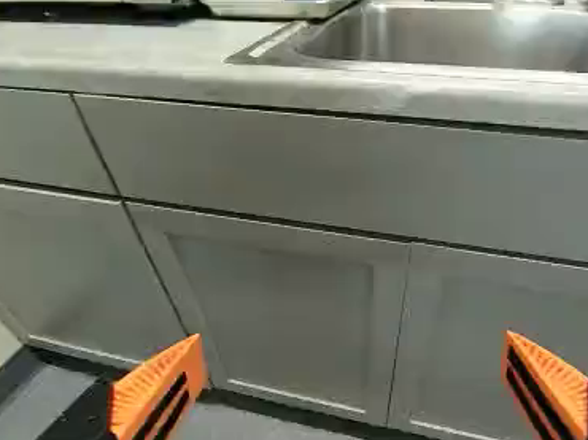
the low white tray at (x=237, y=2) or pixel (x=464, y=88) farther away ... The low white tray at (x=237, y=2).
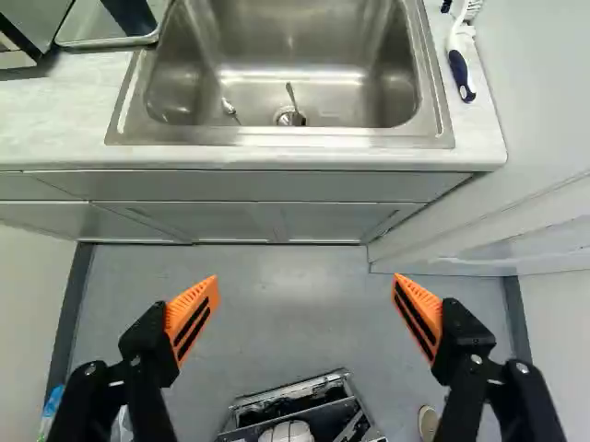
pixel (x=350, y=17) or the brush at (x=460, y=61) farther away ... Pixel (x=350, y=17).
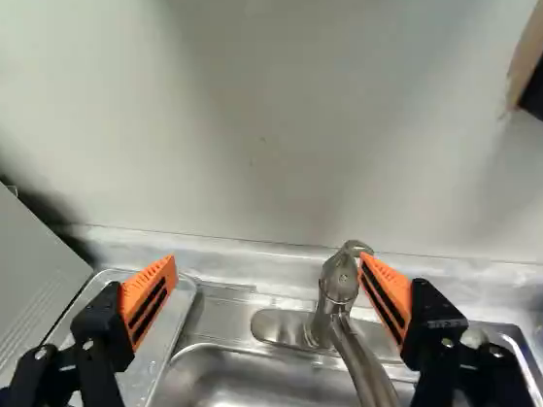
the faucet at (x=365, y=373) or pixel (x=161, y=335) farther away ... Pixel (x=161, y=335).
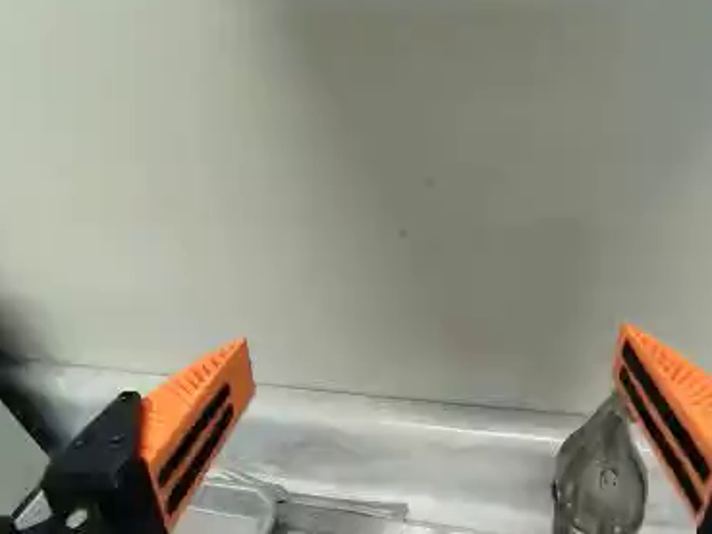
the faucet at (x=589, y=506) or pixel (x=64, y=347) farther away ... Pixel (x=64, y=347).
